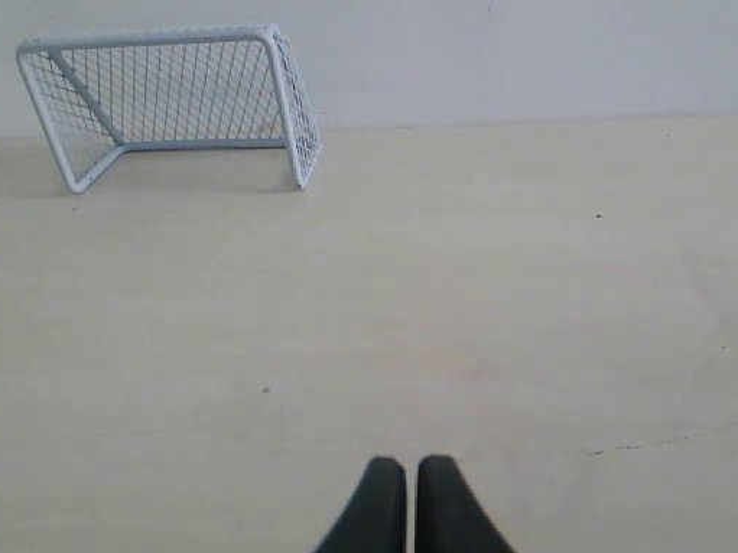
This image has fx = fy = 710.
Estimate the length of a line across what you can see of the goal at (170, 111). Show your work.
Physical size: about 21.7 cm
Opposite edges: (40, 119), (310, 104)
Apparent size = sqrt((310 - 40)^2 + (119 - 104)^2) = 270 px
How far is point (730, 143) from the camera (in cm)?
60.5
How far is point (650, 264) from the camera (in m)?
0.469
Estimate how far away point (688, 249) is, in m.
0.480
